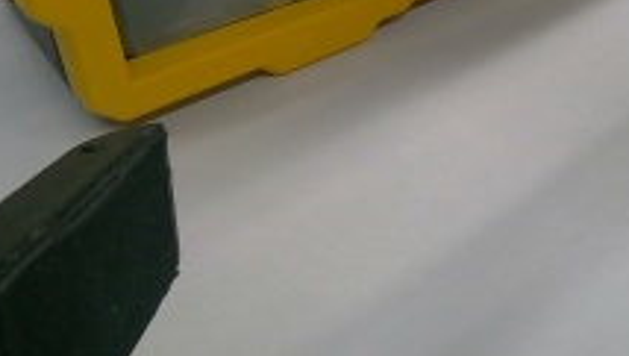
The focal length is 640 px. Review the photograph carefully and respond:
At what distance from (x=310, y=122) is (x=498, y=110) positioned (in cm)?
7.7

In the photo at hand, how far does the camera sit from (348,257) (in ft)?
0.67

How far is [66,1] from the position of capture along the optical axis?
0.675ft

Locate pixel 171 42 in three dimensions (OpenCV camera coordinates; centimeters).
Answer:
(-5.4, -5.3, 25.2)

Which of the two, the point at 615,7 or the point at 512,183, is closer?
the point at 512,183

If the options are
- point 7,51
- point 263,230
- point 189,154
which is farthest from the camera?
point 7,51

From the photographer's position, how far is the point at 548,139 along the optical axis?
23.9 cm

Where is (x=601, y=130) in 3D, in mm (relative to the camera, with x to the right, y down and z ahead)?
(114, -18, 241)

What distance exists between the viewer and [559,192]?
21.8cm

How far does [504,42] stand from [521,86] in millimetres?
36

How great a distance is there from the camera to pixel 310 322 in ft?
0.61

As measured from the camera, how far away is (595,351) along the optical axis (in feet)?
0.57

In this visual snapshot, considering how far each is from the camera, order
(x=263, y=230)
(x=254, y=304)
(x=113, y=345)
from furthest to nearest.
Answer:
(x=263, y=230) > (x=254, y=304) > (x=113, y=345)

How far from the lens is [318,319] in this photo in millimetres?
187

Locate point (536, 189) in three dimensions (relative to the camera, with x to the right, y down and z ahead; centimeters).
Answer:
(7.9, 0.4, 22.0)

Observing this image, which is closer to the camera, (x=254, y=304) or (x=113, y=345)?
(x=113, y=345)

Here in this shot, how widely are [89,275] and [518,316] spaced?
138 millimetres

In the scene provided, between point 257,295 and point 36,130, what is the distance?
0.396 feet

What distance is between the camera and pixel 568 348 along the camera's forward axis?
0.17m

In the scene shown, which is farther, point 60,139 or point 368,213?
point 60,139

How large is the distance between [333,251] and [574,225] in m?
0.08

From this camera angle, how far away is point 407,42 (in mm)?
294

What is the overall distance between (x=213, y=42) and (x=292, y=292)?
0.11 meters
